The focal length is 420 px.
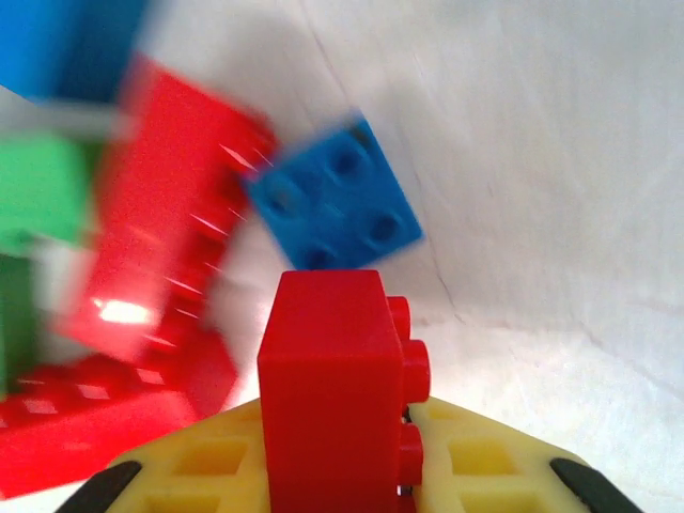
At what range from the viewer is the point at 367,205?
0.314 ft

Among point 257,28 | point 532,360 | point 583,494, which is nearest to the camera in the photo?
point 583,494

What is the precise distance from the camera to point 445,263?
0.12m

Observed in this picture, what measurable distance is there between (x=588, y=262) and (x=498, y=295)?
2.6 cm

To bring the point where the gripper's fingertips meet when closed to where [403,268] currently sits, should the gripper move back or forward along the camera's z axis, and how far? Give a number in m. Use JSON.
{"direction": "forward", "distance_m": 0.028}

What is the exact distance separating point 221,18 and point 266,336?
3.38 inches

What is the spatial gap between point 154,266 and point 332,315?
46mm

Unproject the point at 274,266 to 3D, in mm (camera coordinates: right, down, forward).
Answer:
(-18, 3, 122)

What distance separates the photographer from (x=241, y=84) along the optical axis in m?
0.11

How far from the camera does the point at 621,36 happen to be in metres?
0.10

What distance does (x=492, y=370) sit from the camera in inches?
5.03

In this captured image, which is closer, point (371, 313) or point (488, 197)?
point (371, 313)

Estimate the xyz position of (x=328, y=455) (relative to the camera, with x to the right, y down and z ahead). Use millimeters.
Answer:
(-1, 29, 61)

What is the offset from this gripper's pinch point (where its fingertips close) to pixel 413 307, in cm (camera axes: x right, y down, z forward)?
(2.1, -2.1, 3.1)

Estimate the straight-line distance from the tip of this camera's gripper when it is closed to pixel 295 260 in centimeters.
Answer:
3.7

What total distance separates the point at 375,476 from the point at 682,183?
11.1 cm

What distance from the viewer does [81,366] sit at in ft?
0.39

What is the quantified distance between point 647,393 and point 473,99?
0.10 meters

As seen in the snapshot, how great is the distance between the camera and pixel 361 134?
0.09 meters

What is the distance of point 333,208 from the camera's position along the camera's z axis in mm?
96

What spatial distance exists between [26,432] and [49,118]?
3.27 inches

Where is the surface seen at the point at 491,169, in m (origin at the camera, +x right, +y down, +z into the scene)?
(0.041, -0.024, 0.111)

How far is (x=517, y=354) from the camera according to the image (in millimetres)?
126

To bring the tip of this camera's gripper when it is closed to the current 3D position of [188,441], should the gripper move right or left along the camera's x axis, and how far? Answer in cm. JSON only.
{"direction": "left", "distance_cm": 2.6}

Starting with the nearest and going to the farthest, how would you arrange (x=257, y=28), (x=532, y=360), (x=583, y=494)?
1. (x=583, y=494)
2. (x=257, y=28)
3. (x=532, y=360)

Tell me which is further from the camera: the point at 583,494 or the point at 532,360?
the point at 532,360

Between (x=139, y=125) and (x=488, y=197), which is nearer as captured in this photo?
(x=139, y=125)
